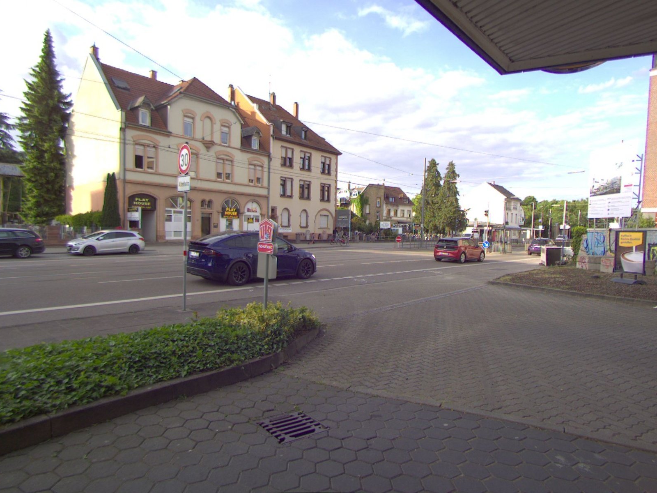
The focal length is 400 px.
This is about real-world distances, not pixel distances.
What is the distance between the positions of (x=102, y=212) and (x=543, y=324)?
32299 millimetres

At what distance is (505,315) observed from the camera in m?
8.25

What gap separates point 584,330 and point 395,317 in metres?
3.20

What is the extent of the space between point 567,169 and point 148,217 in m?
44.9

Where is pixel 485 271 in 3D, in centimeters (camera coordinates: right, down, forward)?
(685, 106, 1784)

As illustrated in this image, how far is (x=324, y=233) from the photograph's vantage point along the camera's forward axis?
173 feet

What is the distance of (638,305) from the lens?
8912 millimetres

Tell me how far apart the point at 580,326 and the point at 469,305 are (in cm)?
258

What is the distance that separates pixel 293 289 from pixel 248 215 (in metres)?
29.0

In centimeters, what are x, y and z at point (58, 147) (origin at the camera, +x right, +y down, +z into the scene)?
(-2657, -938, 3928)

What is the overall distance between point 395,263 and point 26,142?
124 feet

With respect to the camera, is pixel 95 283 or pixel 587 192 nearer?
pixel 95 283

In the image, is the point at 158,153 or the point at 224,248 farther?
the point at 158,153

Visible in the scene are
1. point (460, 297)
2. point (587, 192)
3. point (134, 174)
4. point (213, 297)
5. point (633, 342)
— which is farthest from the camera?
point (134, 174)

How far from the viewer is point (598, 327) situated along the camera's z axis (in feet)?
22.8

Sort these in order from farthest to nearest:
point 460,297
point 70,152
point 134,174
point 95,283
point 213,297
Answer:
1. point 70,152
2. point 134,174
3. point 95,283
4. point 460,297
5. point 213,297

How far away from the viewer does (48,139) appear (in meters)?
37.7

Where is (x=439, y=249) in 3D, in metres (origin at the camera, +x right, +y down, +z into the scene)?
(6.66, 0.18, 24.50)

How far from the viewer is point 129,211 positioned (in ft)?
104

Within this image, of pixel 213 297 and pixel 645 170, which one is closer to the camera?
pixel 213 297

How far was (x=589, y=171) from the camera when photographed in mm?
19427

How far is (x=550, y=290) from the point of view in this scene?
1128 cm

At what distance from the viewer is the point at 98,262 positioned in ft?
55.4
